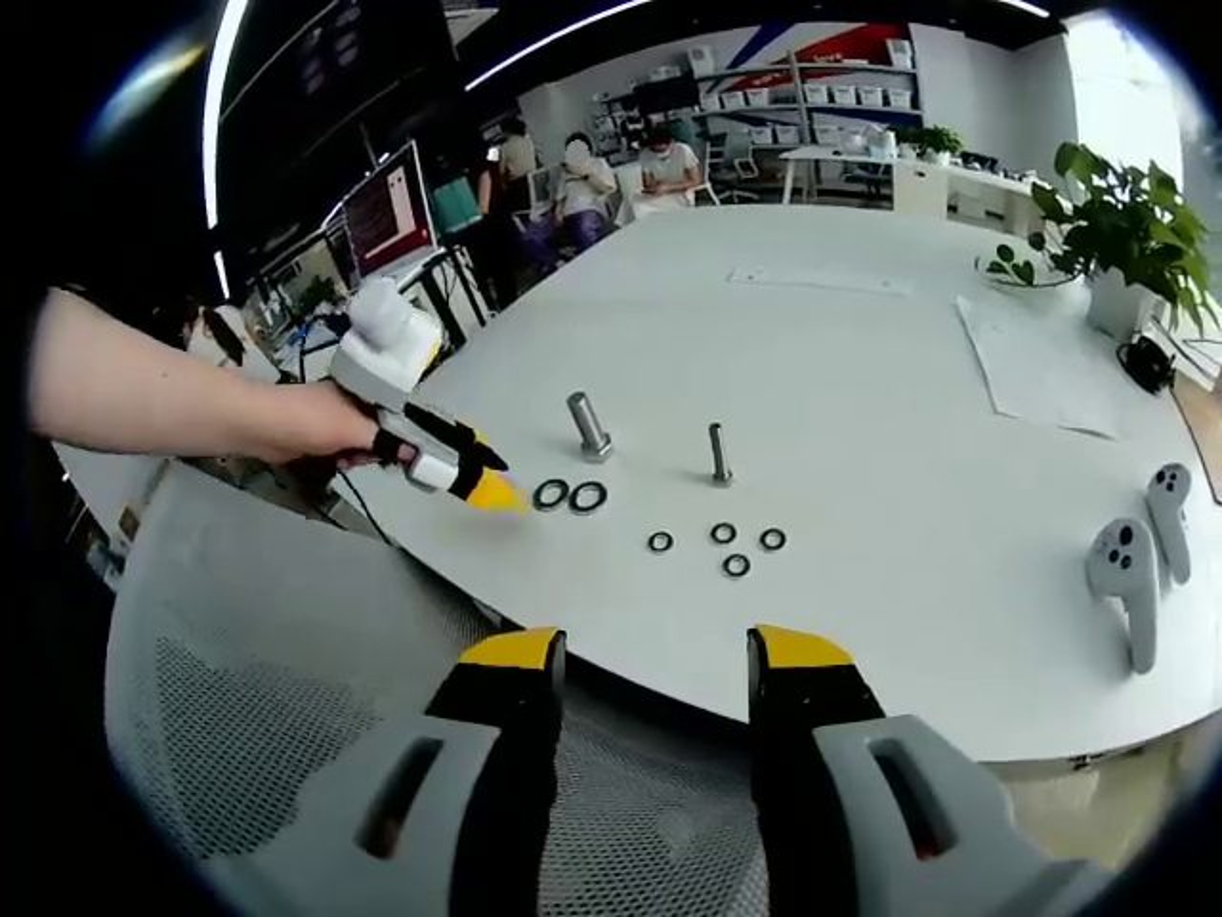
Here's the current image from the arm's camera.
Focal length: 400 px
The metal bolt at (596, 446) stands 0.07m high.
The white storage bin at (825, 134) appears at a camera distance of 3.51m.
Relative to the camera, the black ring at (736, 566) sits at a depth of 0.27m.
